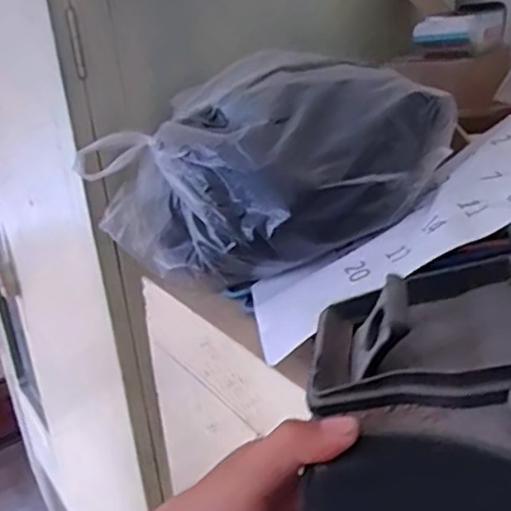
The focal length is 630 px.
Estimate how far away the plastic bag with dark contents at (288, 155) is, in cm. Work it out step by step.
Edge pixels: (118, 244), (451, 95)
True size ≈ 32.6 cm
Size in pixels = √((451 - 118)² + (244 - 95)²) = 365 px
Depth = focal length · true size / size in pixels = 630 · 32.6 / 365 = 56.3 cm
